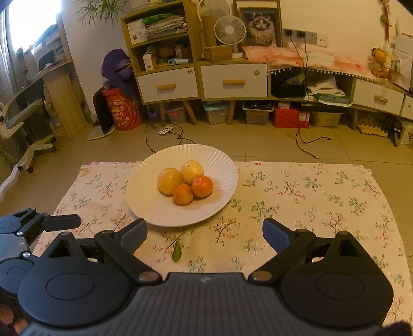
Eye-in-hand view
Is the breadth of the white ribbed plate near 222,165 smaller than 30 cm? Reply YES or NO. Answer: YES
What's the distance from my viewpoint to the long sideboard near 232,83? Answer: Around 94.8 cm.
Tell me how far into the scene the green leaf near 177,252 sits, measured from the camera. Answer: The depth is 28.6 cm.
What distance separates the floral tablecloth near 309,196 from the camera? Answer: 32.1 cm from the camera.
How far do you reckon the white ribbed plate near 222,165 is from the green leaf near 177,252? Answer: Somewhere around 18.4 cm.
